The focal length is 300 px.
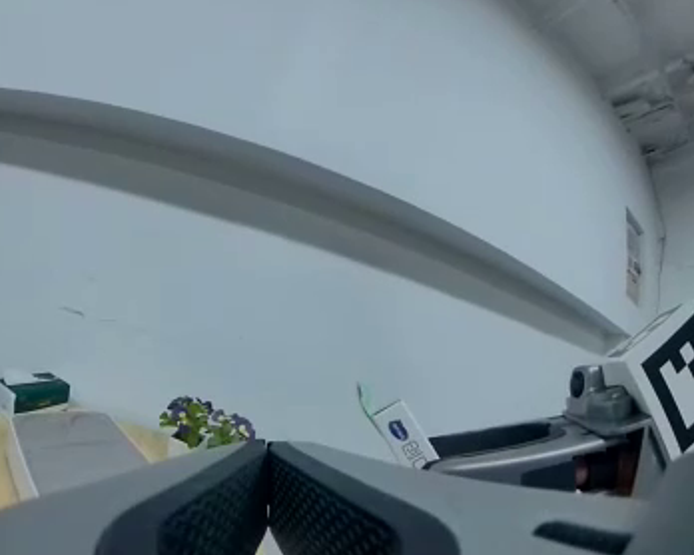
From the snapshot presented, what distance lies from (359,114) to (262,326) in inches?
23.80

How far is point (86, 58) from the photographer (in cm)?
44.5

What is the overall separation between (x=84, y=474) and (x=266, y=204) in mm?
724

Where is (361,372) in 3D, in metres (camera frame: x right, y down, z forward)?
(0.052, 0.284, 0.900)

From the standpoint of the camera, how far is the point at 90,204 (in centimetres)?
57.3

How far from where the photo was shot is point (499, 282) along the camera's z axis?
1194 millimetres

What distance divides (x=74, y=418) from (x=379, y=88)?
1.04m

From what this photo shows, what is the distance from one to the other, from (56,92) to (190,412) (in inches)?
31.29

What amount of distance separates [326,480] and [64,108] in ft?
2.97

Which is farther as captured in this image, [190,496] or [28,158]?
[28,158]

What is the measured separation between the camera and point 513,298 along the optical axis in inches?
48.57

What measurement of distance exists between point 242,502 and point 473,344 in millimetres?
1174

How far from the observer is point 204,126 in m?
0.57

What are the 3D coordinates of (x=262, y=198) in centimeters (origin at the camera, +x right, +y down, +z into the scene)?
(-22.1, -21.8, 78.3)

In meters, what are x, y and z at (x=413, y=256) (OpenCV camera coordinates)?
(0.216, -0.067, 1.000)

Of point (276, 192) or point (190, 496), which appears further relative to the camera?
point (276, 192)

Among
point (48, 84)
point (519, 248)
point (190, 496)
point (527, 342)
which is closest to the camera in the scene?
point (190, 496)

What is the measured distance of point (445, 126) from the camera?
0.86 m

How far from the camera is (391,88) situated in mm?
787

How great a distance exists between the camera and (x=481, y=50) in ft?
3.21

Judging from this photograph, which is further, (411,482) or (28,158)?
(28,158)

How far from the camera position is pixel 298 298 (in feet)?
2.68

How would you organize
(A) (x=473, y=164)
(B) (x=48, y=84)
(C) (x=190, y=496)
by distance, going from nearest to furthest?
(C) (x=190, y=496), (B) (x=48, y=84), (A) (x=473, y=164)
